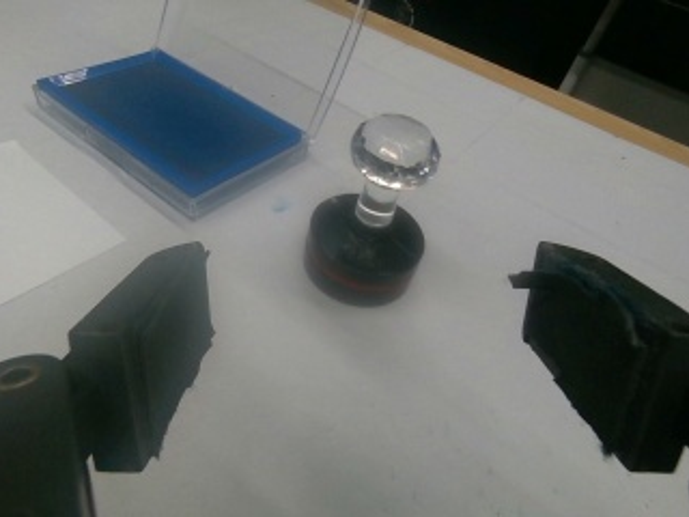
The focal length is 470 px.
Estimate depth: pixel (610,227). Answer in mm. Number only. 293
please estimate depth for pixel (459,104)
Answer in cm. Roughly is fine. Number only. 38
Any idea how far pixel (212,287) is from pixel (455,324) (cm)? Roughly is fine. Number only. 11
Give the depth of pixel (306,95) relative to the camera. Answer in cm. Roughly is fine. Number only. 34
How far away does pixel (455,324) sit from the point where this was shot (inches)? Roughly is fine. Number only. 8
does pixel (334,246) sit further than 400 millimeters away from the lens no
